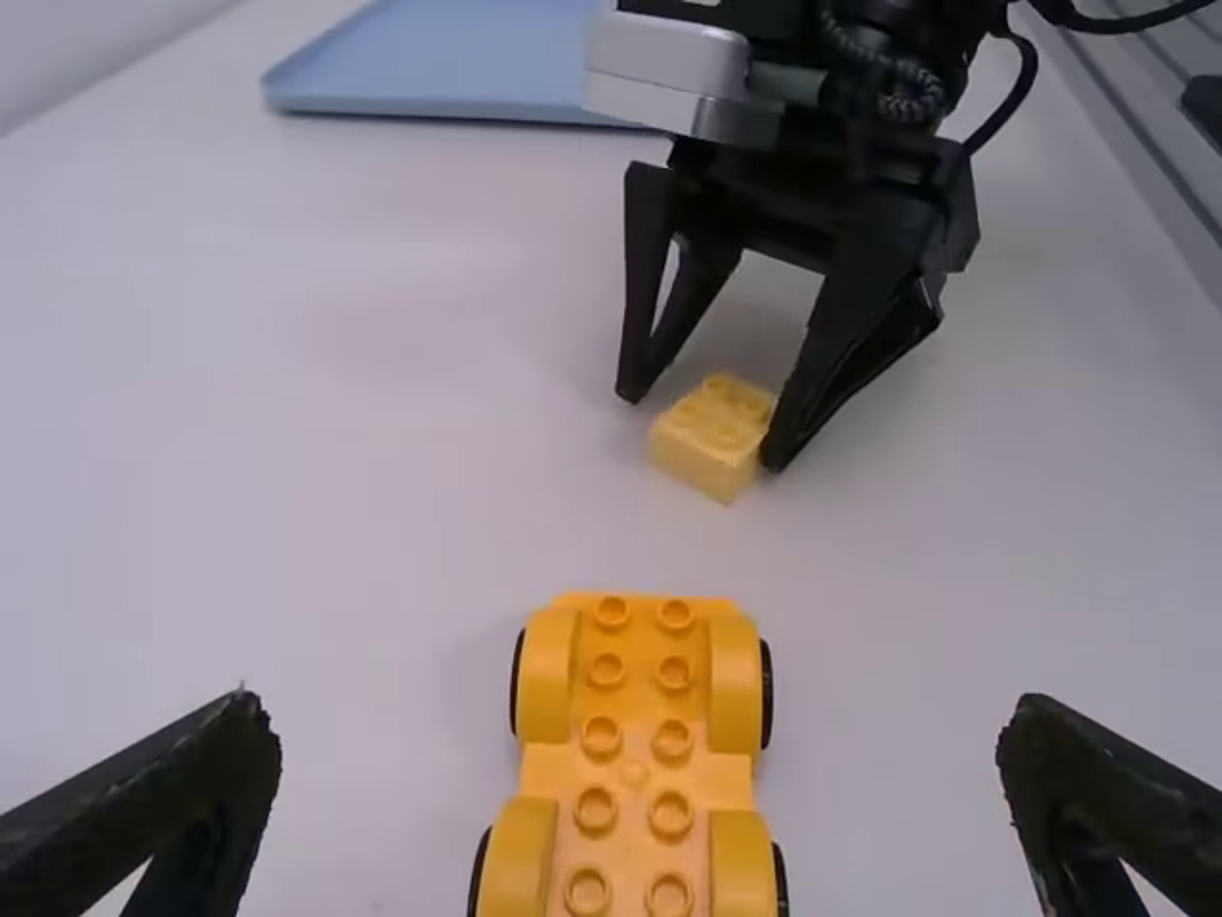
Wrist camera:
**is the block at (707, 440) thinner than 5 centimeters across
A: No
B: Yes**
B

